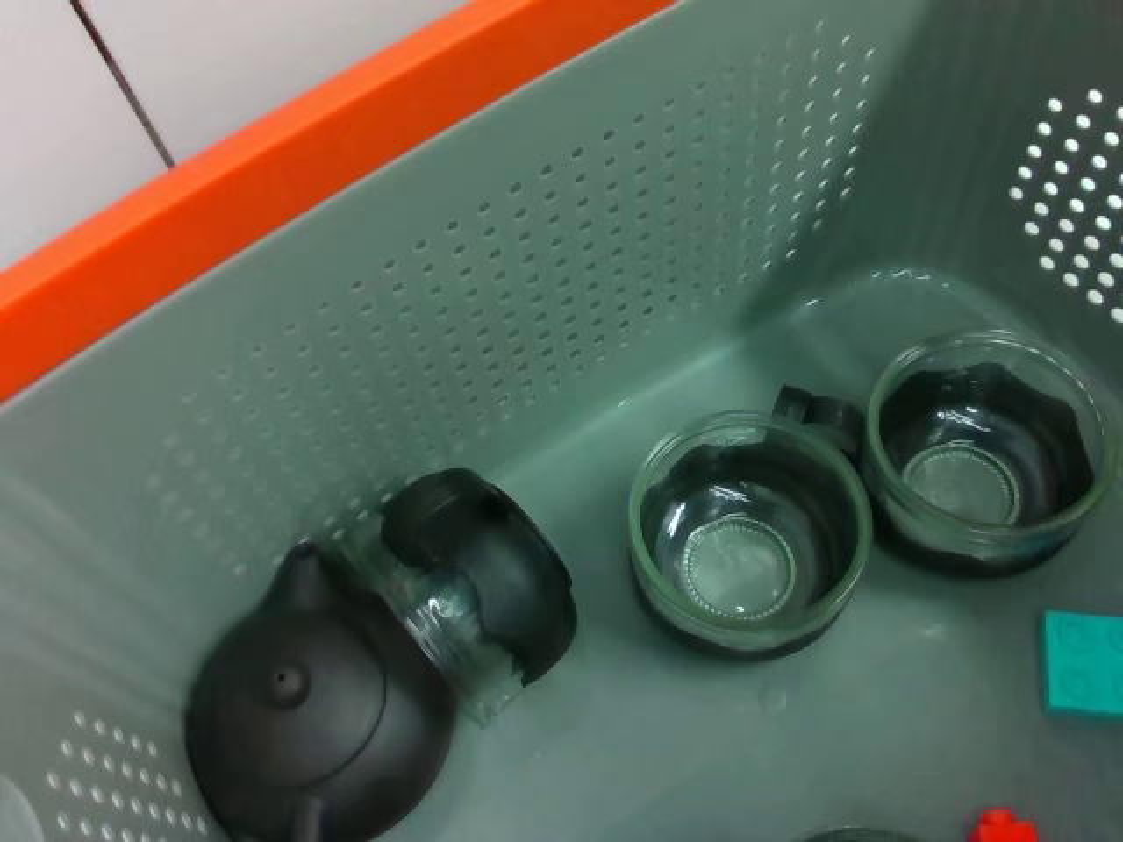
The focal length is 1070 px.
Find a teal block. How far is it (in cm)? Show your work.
Position in the image: (1083, 660)
Edges: (1081, 613), (1081, 714)
Size in pixels = 714 − 613 = 101 px
True size ≈ 3.2 cm
Depth = focal length × true size / size in pixels = 1070 × 3.2 / 101 = 33.9 cm
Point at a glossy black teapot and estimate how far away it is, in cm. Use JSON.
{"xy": [318, 711], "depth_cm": 31.0}
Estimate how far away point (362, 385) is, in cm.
30.8
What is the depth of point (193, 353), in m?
0.259
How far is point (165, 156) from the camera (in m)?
0.272
